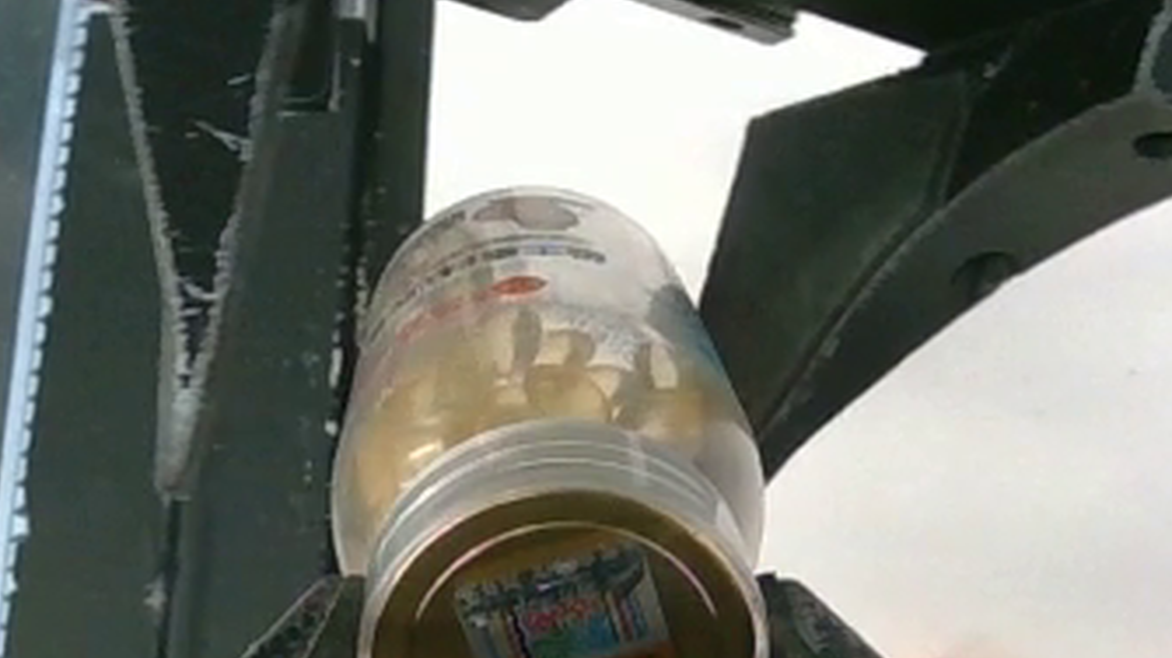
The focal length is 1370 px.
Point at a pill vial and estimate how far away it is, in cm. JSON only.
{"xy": [551, 477], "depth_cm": 12.9}
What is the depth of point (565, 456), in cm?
13.4
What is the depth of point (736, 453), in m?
0.16
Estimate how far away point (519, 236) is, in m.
0.17
